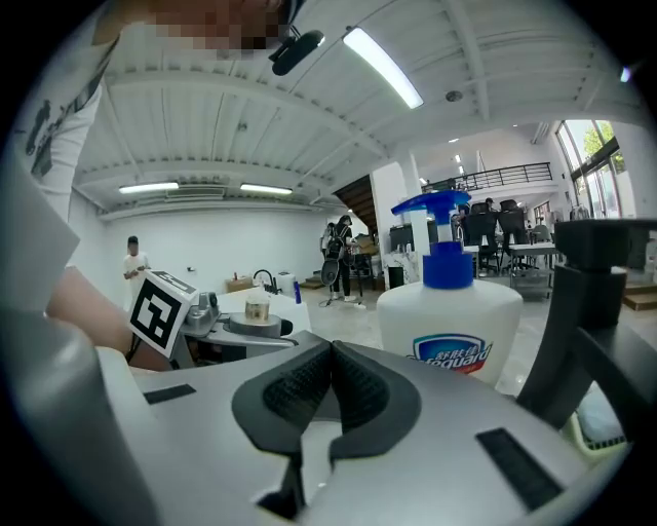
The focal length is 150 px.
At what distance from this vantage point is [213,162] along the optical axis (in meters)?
2.261

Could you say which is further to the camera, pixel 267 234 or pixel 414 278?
pixel 267 234

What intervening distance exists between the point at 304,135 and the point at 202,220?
3.520 meters

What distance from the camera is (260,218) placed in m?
4.514

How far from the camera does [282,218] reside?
4.955 meters

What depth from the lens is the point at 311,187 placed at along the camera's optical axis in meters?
4.299

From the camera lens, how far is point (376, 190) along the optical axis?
3356mm

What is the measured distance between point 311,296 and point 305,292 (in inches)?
19.08

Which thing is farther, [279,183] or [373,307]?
[279,183]

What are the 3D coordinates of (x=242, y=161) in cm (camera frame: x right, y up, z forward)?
(-178.6, 205.7, 256.8)

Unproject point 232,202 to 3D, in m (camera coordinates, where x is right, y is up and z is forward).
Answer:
(-2.693, 1.656, 3.678)

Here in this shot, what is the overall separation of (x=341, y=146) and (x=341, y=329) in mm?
2989

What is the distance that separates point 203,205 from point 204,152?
66.64 inches

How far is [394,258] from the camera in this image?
257.0cm

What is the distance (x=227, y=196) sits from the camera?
12.606 ft

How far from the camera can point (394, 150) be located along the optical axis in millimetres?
2619

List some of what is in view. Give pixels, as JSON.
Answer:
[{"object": "dispenser", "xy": [450, 314]}]

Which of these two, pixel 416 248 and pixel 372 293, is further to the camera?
pixel 372 293
